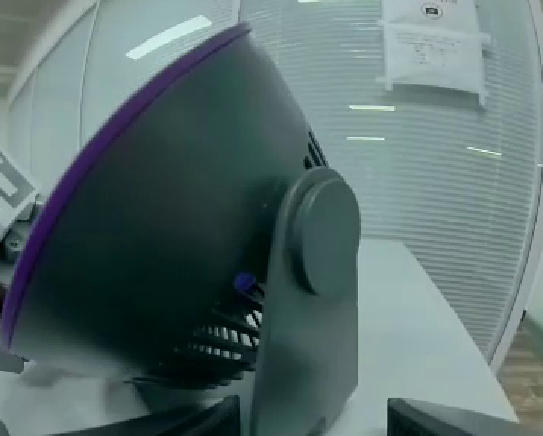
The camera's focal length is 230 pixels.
Operator: which one closer to camera, pixel column 473, row 113 or pixel column 433, row 432?
A. pixel column 433, row 432
B. pixel column 473, row 113
Robot: A. pixel column 433, row 432
Operator: How much distance separates the camera from pixel column 382, row 240?
A. 71 cm
B. 48 cm
Robot: A. 71 cm
Operator: Let me know how far beyond pixel column 458, row 363 pixel column 401, row 93 sits along the viewing direction.
A. 109 cm
B. 54 cm
Robot: B. 54 cm
Operator: Of pixel column 417, row 120 and pixel column 352, row 432, which is a longer way from the camera?
A. pixel column 417, row 120
B. pixel column 352, row 432
Robot: A. pixel column 417, row 120
Operator: How far do you reckon pixel column 433, row 432 is from pixel column 458, row 363?
A. 4 cm
B. 14 cm
C. 7 cm
D. 2 cm
Robot: B. 14 cm
Operator: Could you tell me how far apart pixel column 382, row 240 and pixel column 401, row 93 really are?
A. 33 cm
B. 49 cm
Robot: B. 49 cm
